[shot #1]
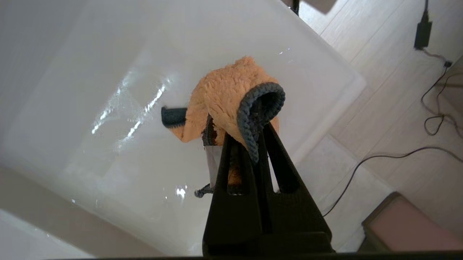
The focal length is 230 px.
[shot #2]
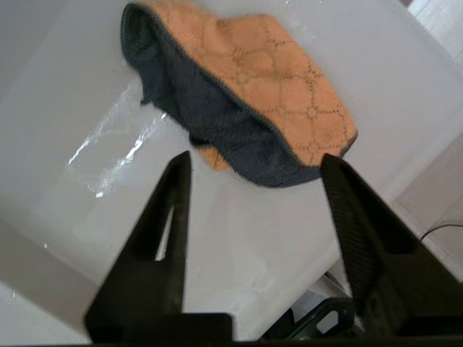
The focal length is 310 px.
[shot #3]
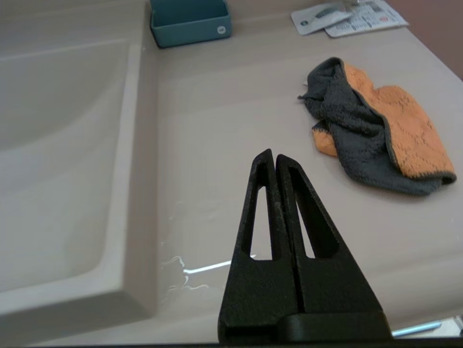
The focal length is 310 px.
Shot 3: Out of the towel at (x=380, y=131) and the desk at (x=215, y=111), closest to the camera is the towel.
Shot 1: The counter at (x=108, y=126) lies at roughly 11.9 inches from the camera.
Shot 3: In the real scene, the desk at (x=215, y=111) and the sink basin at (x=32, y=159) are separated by 11.0 inches, point to point.
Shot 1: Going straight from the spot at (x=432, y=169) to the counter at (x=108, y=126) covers 62.1 inches.
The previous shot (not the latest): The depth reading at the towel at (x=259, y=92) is 9.6 inches.
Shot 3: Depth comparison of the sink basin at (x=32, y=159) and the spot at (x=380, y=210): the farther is the sink basin at (x=32, y=159).
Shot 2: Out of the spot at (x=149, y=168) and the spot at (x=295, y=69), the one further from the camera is the spot at (x=149, y=168).
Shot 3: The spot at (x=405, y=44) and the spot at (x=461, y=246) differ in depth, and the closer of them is the spot at (x=461, y=246).
